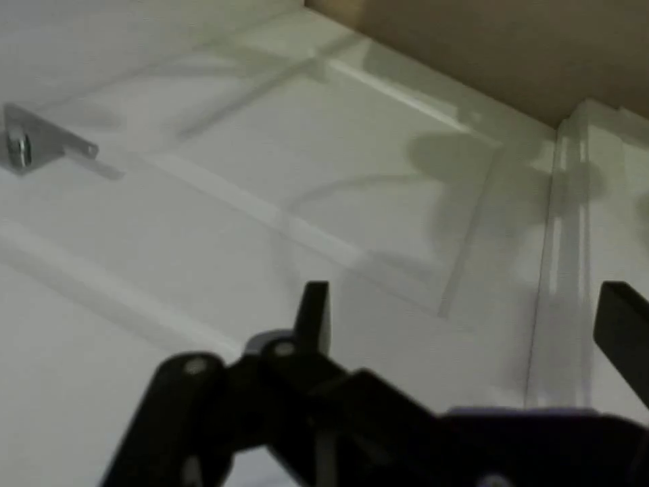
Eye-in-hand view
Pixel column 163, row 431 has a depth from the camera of 91 millimetres.
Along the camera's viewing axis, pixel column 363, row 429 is 83 millimetres out.
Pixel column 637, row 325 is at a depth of 129 millimetres.
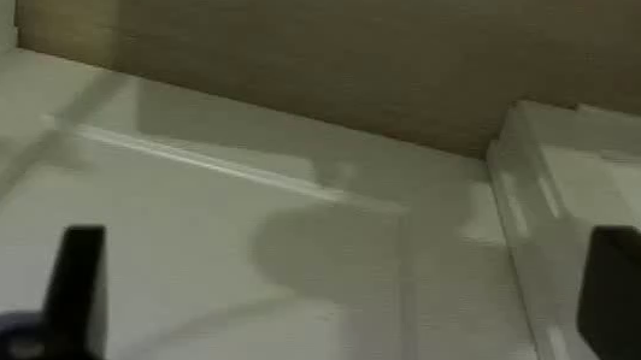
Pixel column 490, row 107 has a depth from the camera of 1159 millimetres.
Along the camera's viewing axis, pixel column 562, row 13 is 1112 millimetres out.
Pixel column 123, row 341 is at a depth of 700 millimetres.
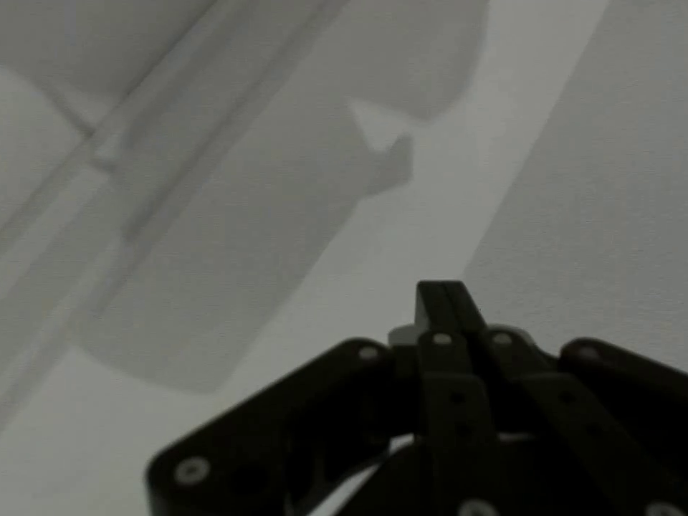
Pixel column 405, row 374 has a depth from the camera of 122 millimetres.
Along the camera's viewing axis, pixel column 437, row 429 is 89 millimetres out.
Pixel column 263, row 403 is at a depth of 102 millimetres.
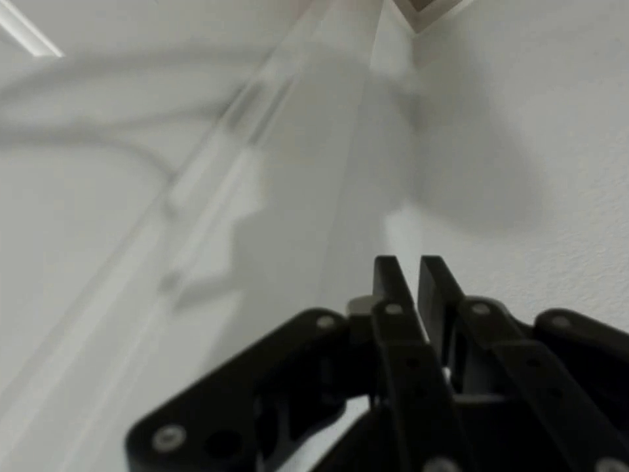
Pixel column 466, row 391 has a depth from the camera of 125 millimetres.
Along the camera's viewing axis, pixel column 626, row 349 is 108 millimetres out.
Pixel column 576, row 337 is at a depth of 113 millimetres.
